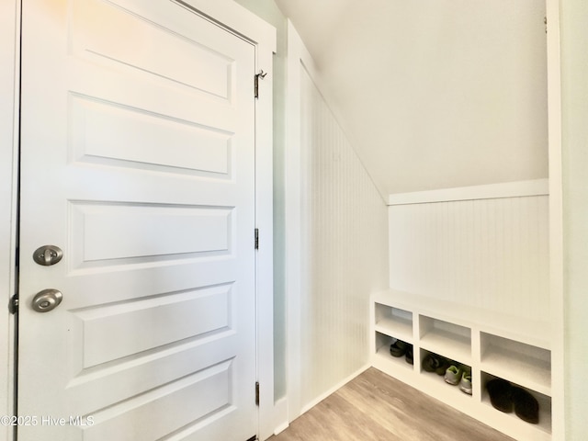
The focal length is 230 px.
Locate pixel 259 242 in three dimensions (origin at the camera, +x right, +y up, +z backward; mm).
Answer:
(-179, -112, -1185)

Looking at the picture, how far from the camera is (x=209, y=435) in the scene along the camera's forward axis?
3.35ft

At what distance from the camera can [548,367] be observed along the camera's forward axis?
132cm

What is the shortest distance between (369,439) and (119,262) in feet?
4.81

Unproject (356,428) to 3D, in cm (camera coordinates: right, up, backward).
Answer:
(35, -114, -125)

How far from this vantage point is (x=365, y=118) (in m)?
1.60

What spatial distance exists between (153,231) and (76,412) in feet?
2.06

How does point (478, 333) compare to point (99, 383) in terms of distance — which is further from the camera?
point (478, 333)

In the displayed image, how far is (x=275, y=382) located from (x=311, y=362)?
0.27m

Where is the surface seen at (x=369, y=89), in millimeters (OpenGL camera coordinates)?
(476, 823, -1435)

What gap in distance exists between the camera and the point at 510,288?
4.92 ft

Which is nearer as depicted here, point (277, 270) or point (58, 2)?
point (58, 2)

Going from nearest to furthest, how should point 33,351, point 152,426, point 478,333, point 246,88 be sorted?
point 33,351 → point 152,426 → point 246,88 → point 478,333

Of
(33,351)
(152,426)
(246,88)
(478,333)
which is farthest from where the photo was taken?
(478,333)

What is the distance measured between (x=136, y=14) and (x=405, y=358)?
8.15 feet

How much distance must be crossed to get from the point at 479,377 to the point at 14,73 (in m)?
2.42

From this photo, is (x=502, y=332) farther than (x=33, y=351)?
Yes

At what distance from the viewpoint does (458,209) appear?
1712 millimetres

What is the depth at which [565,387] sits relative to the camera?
772 millimetres

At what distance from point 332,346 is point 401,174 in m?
1.39

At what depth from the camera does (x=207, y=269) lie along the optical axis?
1022 millimetres

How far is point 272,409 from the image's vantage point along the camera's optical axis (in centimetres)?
121

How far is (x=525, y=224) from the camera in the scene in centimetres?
144
